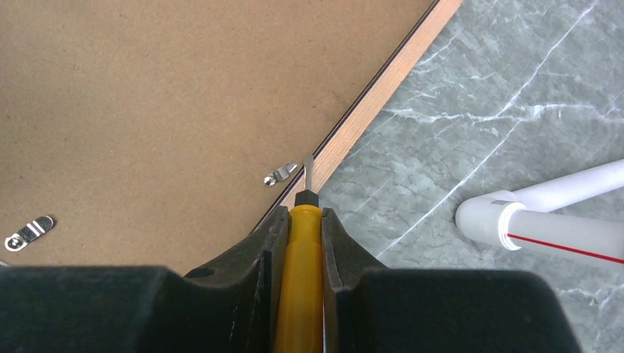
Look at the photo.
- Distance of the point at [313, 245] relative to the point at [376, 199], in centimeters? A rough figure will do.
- 12 centimeters
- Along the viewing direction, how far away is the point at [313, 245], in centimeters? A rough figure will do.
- 12 centimeters
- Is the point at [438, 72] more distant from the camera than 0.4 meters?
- nope
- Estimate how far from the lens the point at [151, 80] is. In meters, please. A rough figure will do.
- 0.18 meters
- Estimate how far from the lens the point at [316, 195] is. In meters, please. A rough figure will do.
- 0.16 meters
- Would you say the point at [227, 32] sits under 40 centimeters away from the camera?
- yep
